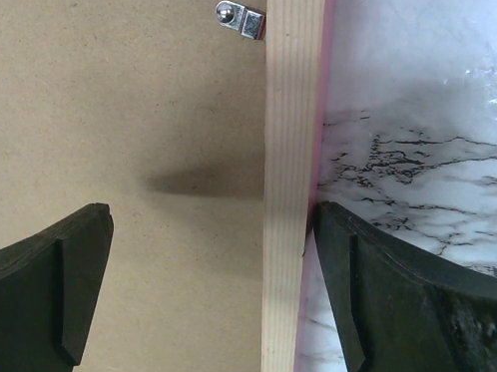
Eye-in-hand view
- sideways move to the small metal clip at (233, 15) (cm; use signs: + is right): +0.8
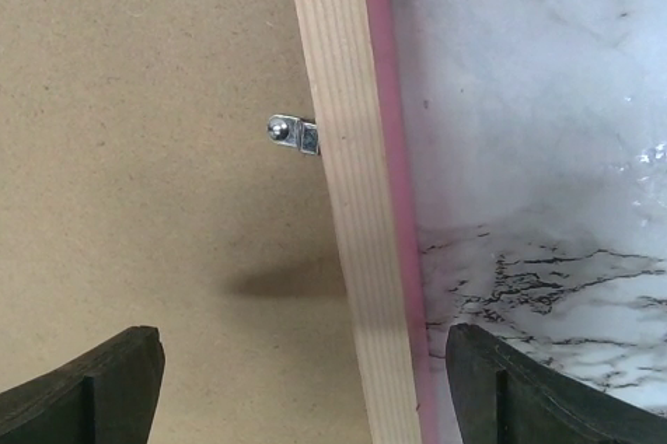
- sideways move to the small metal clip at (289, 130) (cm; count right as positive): -0.3
